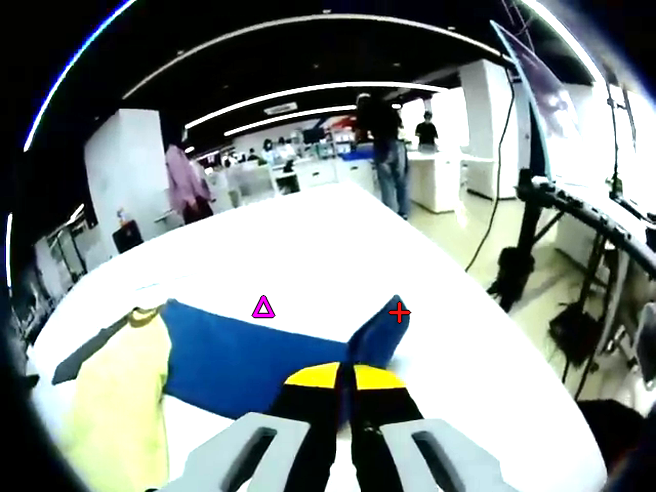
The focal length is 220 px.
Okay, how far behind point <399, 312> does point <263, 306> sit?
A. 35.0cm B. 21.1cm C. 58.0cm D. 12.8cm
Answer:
D.
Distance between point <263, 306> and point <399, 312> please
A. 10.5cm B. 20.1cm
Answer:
B.
